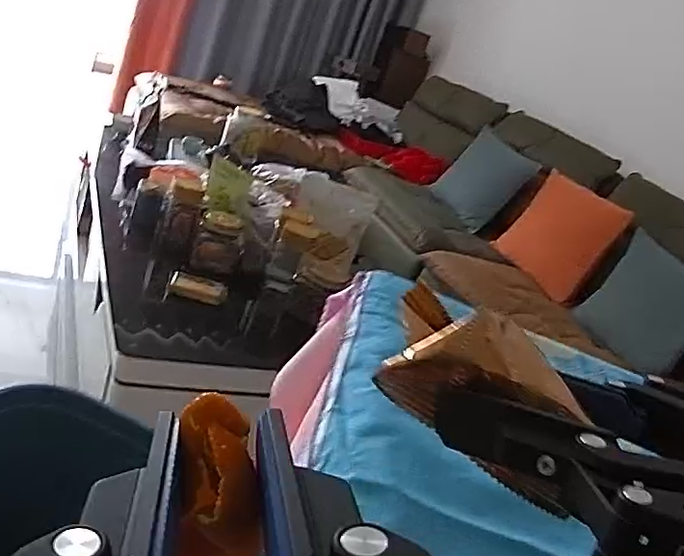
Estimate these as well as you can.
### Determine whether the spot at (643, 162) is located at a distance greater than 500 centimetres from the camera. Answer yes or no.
No

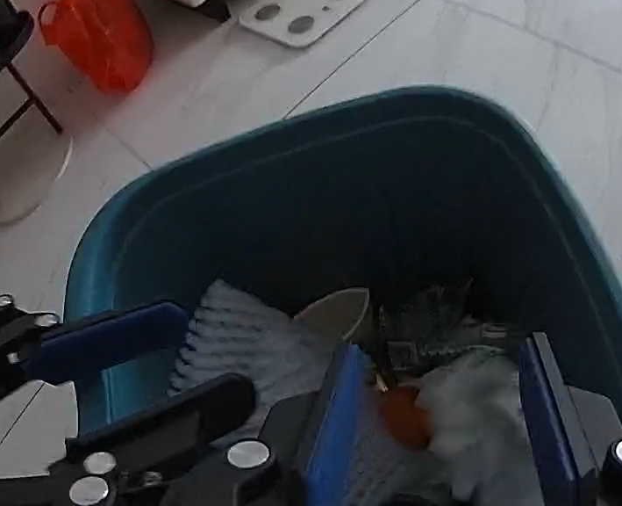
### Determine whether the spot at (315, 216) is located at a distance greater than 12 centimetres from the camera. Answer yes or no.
Yes

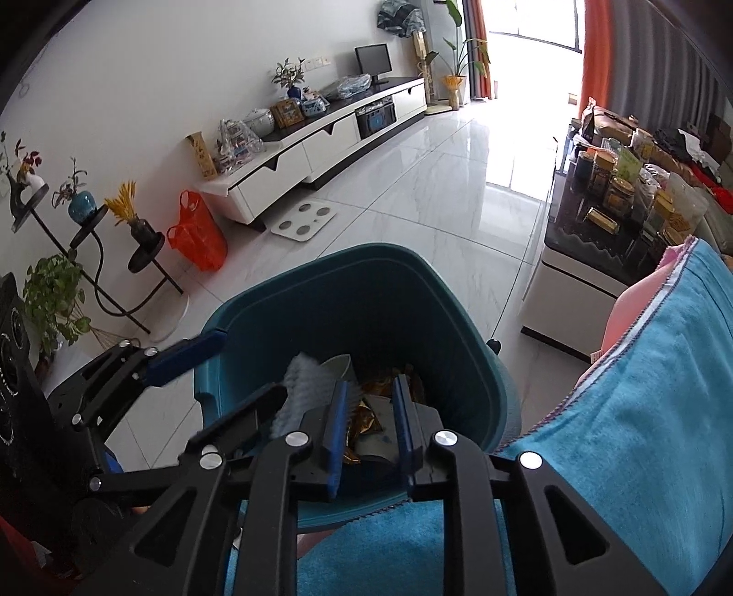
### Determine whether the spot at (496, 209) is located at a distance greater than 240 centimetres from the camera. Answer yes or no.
No

